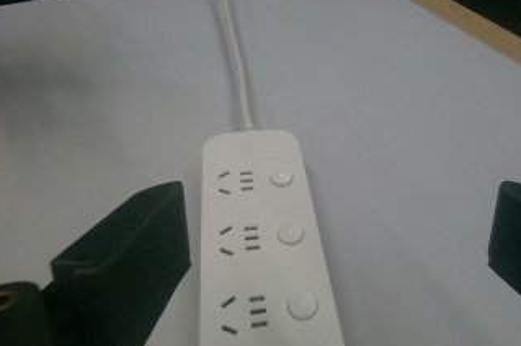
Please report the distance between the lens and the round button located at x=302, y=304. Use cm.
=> Roughly 17.7 centimeters.
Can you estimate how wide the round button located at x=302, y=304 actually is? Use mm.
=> Approximately 15 millimeters.
